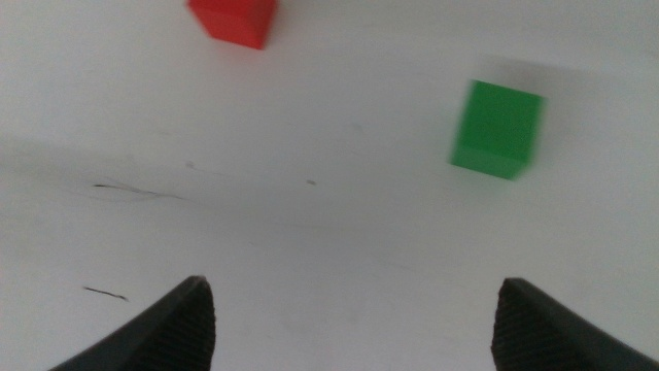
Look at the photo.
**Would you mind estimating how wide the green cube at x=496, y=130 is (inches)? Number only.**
1.9

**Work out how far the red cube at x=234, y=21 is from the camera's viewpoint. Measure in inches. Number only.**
14.4

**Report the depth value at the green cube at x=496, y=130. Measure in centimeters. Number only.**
31.1

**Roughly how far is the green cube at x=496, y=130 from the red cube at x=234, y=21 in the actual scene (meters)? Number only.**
0.215

